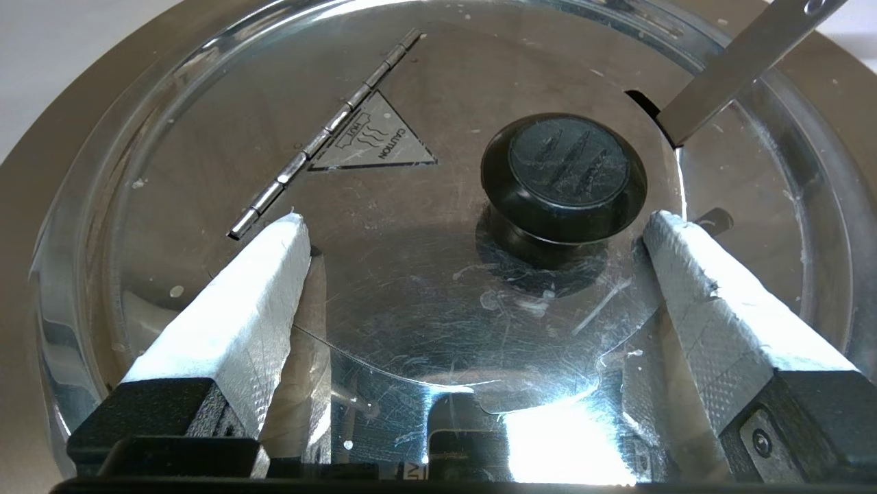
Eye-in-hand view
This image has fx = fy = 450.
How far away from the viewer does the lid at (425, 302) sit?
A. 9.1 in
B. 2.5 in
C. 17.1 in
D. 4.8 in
D. 4.8 in
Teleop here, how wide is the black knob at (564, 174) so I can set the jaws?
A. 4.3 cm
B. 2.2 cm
A. 4.3 cm
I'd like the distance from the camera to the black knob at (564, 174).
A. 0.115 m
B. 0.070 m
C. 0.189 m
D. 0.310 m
A. 0.115 m
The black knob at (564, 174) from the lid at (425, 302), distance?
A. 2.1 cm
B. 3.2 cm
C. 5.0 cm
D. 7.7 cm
C. 5.0 cm
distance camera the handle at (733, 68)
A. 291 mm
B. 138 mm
B. 138 mm
